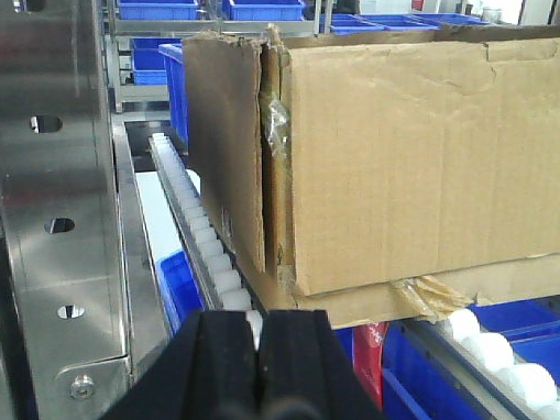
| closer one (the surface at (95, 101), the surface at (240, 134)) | the surface at (95, 101) |
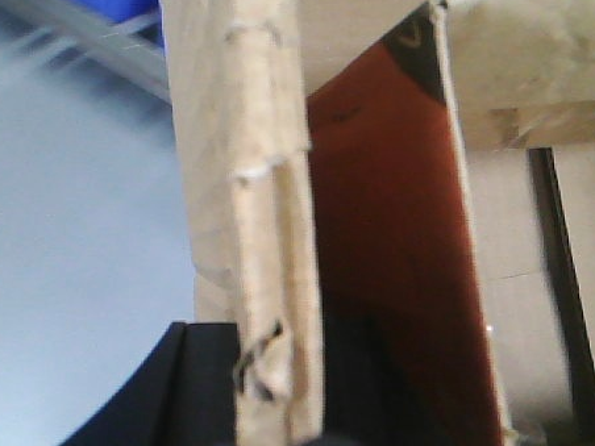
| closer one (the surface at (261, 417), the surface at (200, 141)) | the surface at (261, 417) |
